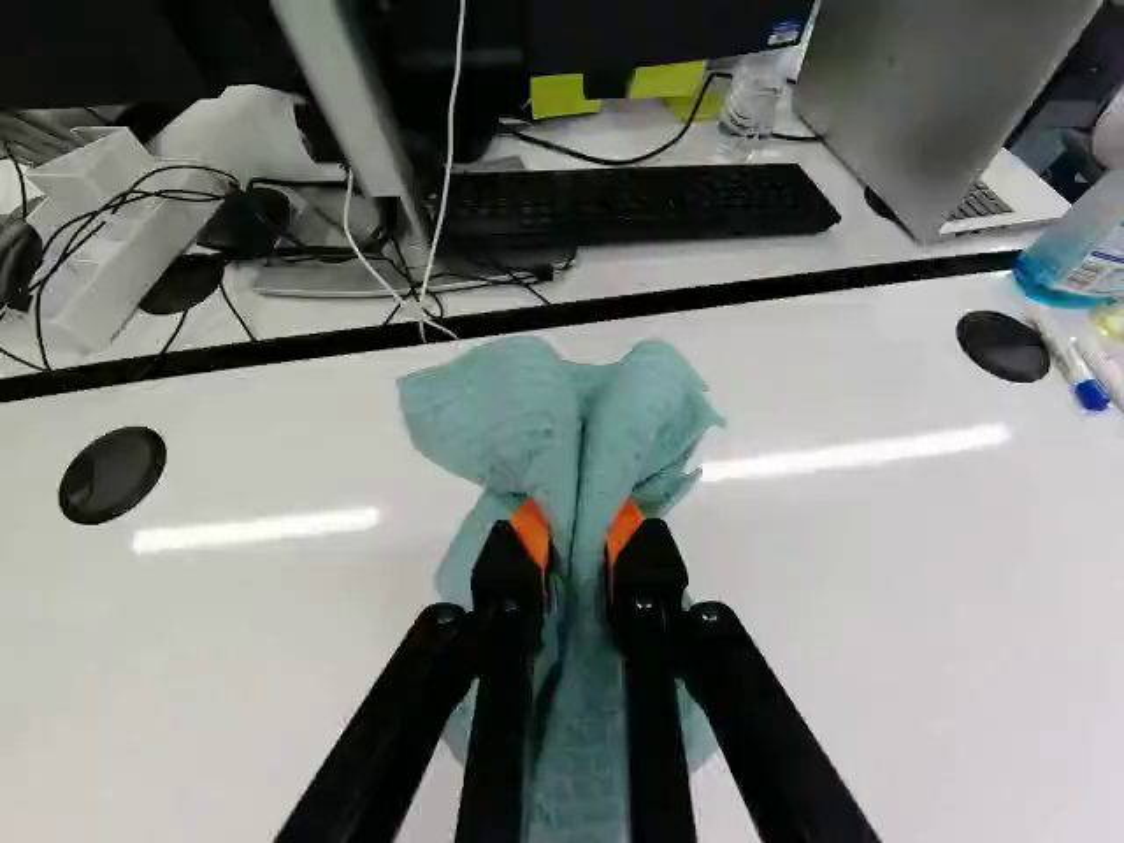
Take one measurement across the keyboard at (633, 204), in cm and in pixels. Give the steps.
Real size ≈ 42.1 cm
Opposite edges: (447, 212), (824, 197)
Size in the image = √((824 − 447)² + (212 − 197)²) = 377 px
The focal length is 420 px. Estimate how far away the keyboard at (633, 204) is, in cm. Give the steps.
Distance = focal length × real size ÷ size in the image = 420 × 42.1 ÷ 377 = 46.9 cm
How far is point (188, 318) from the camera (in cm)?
42.0
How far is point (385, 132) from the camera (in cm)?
31.4
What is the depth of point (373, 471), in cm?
34.5
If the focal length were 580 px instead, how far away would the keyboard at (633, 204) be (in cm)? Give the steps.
Distance = focal length × real size ÷ size in the image = 580 × 42.1 ÷ 377 = 64.8 cm
